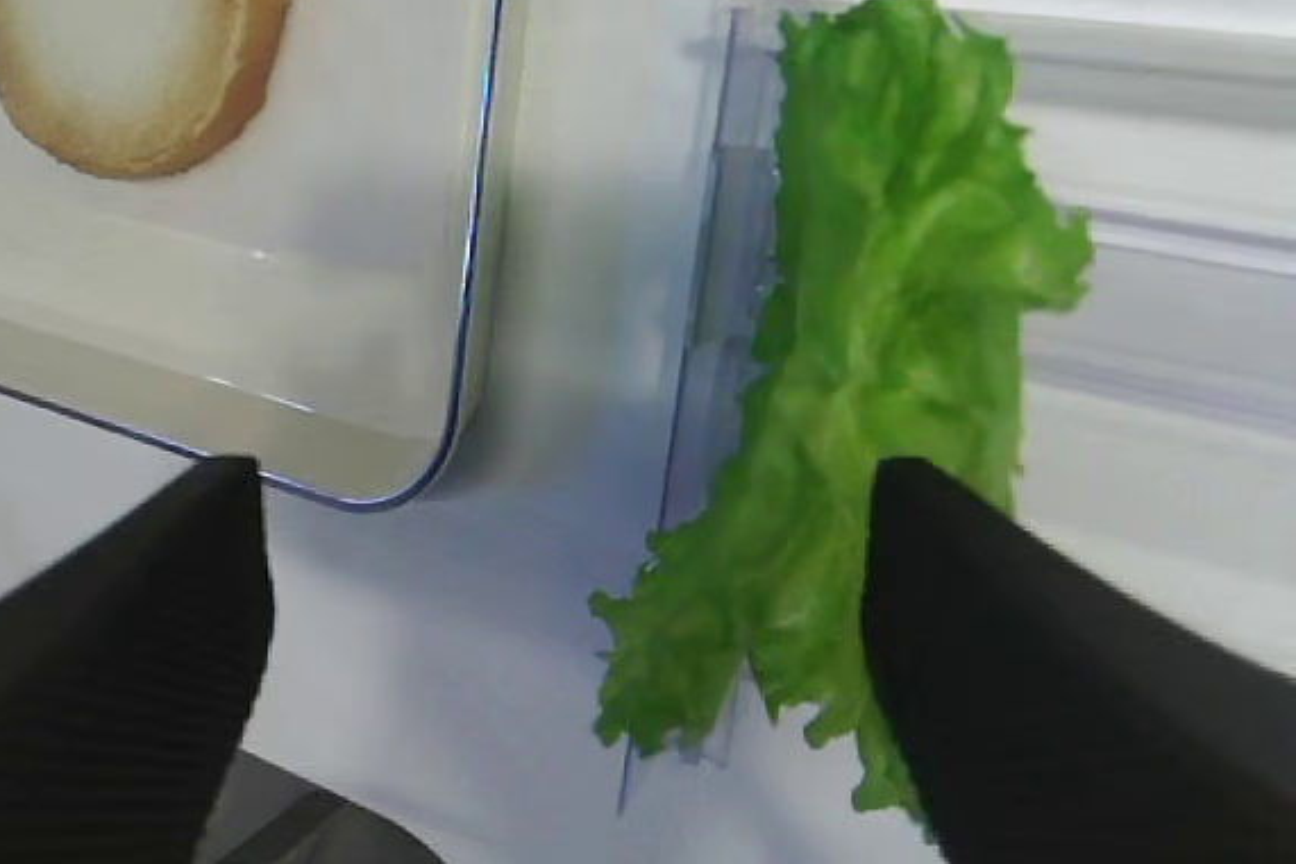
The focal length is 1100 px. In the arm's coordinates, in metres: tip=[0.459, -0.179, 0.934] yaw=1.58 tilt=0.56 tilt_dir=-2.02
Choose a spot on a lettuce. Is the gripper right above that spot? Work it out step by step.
Lettuce: pixel (897, 366)
Where the gripper would land: (853, 341)
Error right in the image ≈ 0.024 m
Error up in the image ≈ 0.012 m (as if seen from straight overhead; perspective puts the point's pixel below the landing spot)
Image right, in the arm's axes = (cos(yaw), sin(yaw)) = (cos(1.58), sin(1.58)) = (-0.009, 1.000)
Image up, in the arm's axes = (-sin(yaw), cos(yaw)) = (-1.000, -0.009)
Move = error right * image right + error up * image up = 0.024 * (-0.009, 1.000) + 0.012 * (-1.000, -0.009) = (-0.012, 0.024) m
Goal = tip + move = (0.459, -0.179) + (-0.012, 0.024) = (0.447, -0.155) m
Distance to move = sqrt((-0.012)^2 + 0.024^2) = 0.027 m
Lined up (within 0.02 m)? 0.027 >= 0.02, so no
